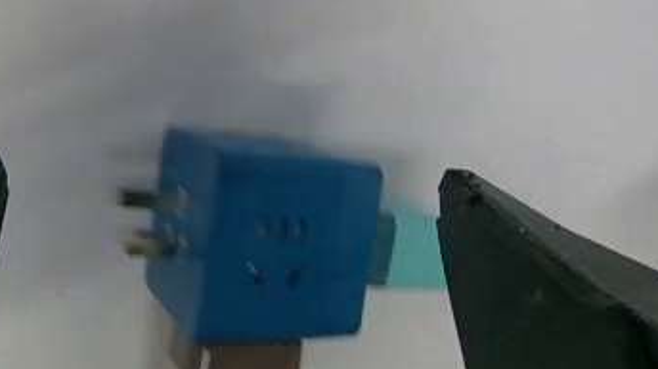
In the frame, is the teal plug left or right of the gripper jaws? Right.
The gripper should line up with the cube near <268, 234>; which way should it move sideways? Right.
